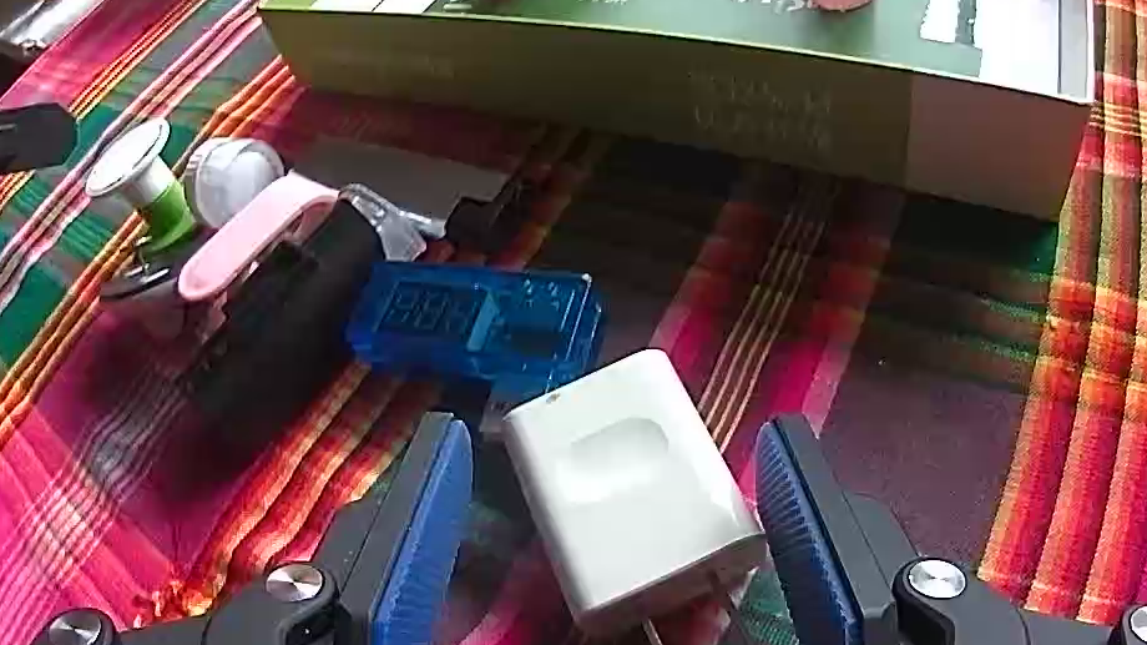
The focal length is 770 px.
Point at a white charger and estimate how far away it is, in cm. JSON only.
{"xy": [625, 490], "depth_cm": 11.4}
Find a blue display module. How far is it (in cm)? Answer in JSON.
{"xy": [475, 322], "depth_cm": 15.5}
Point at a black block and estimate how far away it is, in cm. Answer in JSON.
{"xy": [276, 328], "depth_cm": 15.8}
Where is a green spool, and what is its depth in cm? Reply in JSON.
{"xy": [151, 185], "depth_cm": 20.7}
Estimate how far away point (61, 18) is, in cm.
44.3
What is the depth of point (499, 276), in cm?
16.0
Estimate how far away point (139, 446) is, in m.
0.17
